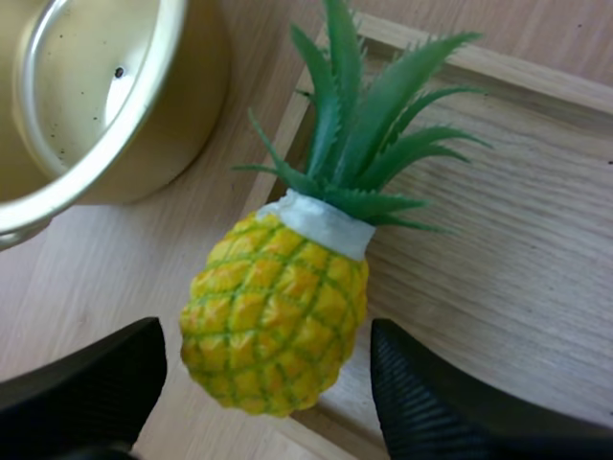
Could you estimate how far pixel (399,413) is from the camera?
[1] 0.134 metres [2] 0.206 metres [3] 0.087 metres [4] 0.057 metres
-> 3
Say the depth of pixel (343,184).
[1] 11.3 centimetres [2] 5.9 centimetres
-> 1
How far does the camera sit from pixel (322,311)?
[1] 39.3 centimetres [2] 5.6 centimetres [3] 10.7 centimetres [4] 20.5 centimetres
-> 3
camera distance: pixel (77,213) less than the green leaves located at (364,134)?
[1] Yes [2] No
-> 2
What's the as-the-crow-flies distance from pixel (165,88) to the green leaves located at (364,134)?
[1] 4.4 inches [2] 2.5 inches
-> 2
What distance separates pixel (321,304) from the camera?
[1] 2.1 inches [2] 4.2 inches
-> 2
